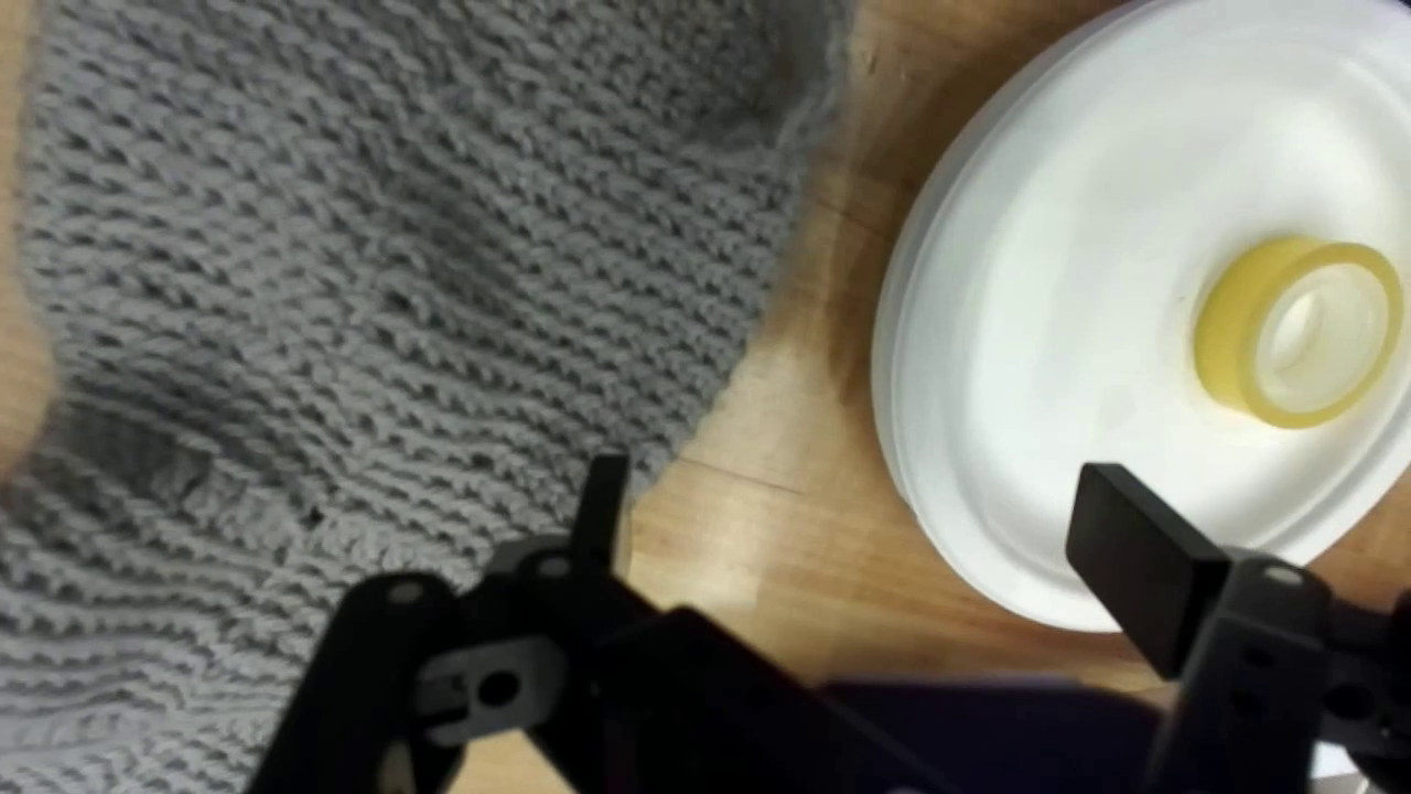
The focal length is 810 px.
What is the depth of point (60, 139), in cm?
14.1
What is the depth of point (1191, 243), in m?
0.190
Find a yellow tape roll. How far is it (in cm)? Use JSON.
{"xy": [1299, 331], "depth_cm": 20.0}
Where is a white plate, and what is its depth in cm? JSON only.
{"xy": [1059, 419], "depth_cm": 20.0}
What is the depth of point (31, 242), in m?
0.147
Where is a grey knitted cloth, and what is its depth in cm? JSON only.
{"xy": [365, 286], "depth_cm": 15.0}
